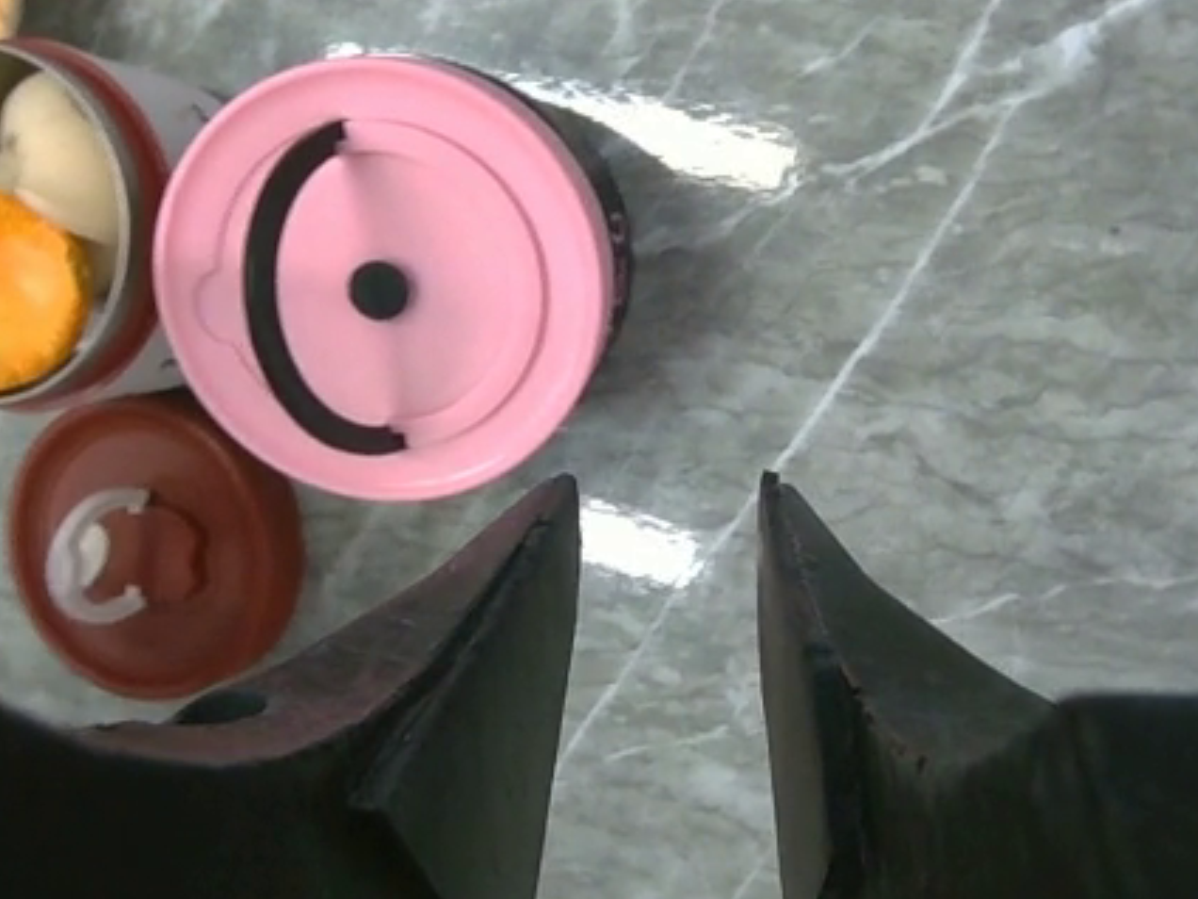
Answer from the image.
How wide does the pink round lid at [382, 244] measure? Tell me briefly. About 12.3 cm.
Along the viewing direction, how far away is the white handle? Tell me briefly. 40.5 cm, roughly.
